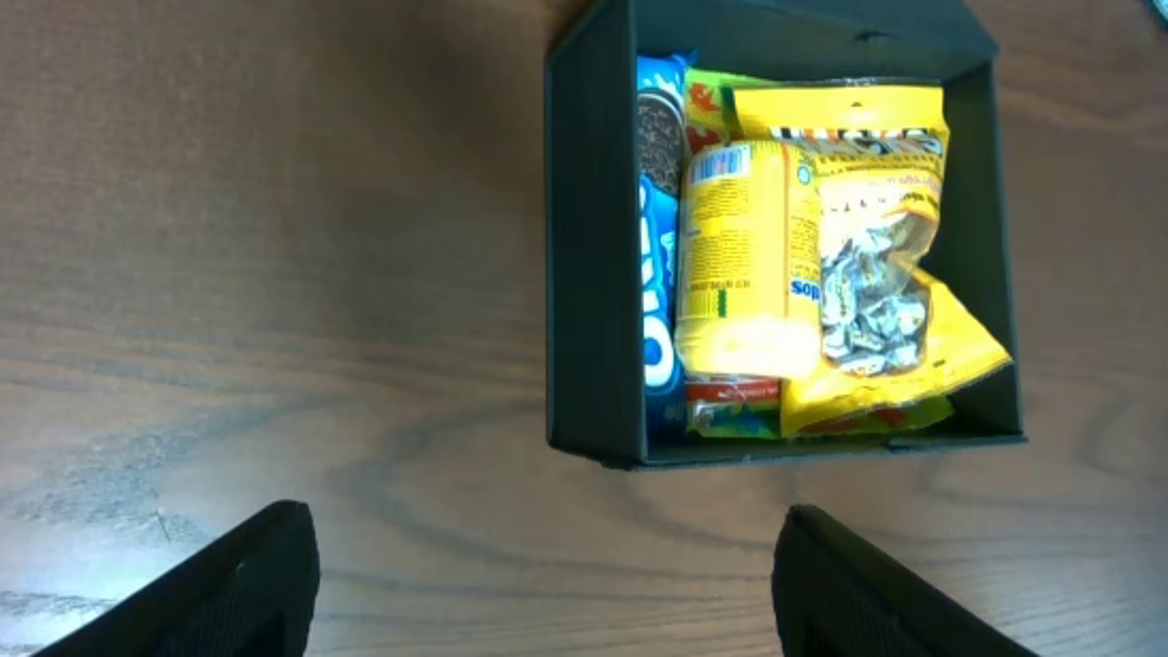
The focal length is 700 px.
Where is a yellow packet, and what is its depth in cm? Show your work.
Pixel: (906, 348)
Edge pixels: (850, 86), (897, 407)
Apparent size = sqrt((897 - 850)^2 + (407 - 86)^2) = 324 px
Physical size ≈ 15.2 cm
Depth = focal length * physical size / apparent size = 700 * 15.2 / 324 = 32.8 cm
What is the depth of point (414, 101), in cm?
30.6
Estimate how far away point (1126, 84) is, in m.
0.492
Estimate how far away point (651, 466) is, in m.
0.240
